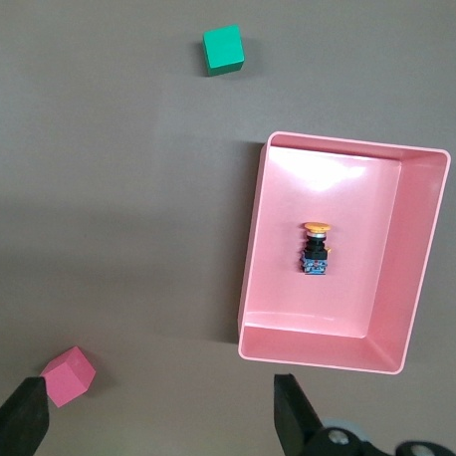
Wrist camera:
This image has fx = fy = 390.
The pink bin located at (346, 318) and the green cube located at (222, 42): distance?
approximately 47.4 cm
gripper aperture needed for the green cube?
approximately 5.0 cm
How far is the green cube from me, looking through this camera?
approximately 52.3 cm
